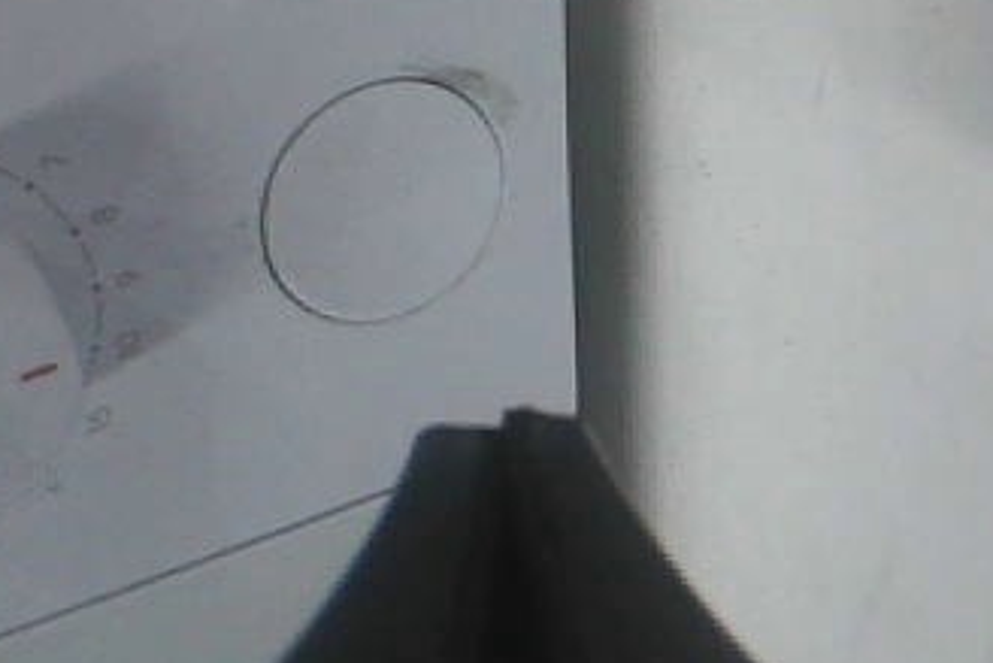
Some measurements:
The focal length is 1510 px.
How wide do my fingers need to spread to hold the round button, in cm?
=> 3.5 centimeters
